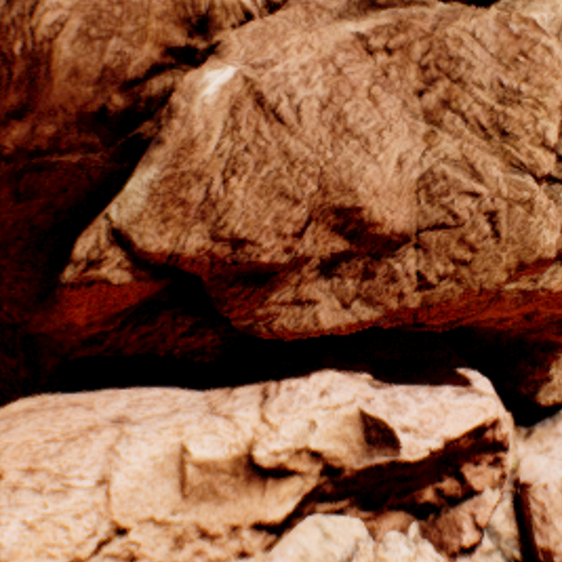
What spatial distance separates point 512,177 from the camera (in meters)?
15.2

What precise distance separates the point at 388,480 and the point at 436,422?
2064 mm

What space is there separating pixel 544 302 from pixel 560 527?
621 cm

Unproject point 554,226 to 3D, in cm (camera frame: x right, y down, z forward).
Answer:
(646, -126, 1514)

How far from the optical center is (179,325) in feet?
58.6

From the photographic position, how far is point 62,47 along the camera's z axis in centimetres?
1269

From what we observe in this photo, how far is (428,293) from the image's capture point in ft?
53.2

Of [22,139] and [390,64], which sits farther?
[390,64]

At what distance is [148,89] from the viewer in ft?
48.8

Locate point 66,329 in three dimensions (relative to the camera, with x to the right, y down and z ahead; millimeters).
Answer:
(-5061, 996, 18220)

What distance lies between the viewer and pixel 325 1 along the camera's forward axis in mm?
16509

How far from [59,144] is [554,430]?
689 inches

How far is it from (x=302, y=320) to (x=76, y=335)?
5864 mm

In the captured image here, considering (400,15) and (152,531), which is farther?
(400,15)

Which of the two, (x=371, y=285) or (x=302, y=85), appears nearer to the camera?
(x=302, y=85)

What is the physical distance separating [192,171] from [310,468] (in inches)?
281

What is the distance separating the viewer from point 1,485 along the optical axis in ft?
47.1

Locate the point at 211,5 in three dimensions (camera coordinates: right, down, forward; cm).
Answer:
(-165, -654, 1565)

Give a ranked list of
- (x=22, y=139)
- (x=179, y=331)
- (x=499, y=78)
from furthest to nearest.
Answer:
1. (x=179, y=331)
2. (x=499, y=78)
3. (x=22, y=139)

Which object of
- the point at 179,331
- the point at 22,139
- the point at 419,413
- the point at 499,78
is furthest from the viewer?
the point at 179,331

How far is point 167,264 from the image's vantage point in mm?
15720

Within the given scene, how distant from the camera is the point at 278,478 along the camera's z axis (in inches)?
623

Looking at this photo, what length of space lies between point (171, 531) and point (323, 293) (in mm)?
5559
